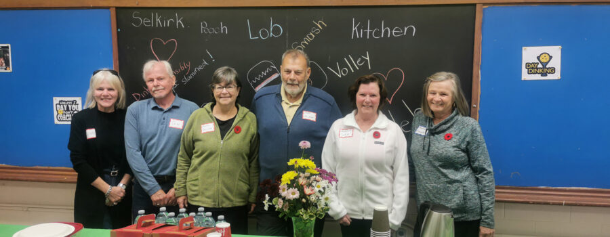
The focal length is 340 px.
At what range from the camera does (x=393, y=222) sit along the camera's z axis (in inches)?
78.7

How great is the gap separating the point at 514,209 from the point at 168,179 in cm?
258

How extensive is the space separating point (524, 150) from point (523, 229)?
2.04ft

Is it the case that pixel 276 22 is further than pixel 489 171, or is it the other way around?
pixel 276 22

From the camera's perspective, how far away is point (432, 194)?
6.75ft

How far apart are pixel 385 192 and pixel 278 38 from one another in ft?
4.62

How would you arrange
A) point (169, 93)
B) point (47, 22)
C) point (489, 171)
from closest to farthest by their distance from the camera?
1. point (489, 171)
2. point (169, 93)
3. point (47, 22)

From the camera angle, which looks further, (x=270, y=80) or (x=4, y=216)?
(x=4, y=216)

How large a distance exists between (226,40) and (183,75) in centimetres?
45

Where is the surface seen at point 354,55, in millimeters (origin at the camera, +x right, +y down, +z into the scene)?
(376, -480, 2566)

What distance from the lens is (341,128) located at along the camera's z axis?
2092 millimetres

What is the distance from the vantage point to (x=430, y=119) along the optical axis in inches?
83.9

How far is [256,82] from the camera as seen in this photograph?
8.75ft

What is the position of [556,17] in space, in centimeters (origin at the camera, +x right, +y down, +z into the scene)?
(180, -72, 239)

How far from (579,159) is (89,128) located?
3.51 meters

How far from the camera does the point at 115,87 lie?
7.72 ft

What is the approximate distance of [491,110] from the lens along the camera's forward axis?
8.17 feet

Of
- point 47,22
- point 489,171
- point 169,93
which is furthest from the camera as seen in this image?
point 47,22

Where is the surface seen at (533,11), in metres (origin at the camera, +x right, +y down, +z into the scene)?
(1.64, -0.76, 2.40)

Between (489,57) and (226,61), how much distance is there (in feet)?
6.50

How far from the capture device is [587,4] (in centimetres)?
236

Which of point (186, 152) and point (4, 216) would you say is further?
point (4, 216)

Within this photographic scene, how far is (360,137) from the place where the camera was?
2.04 m
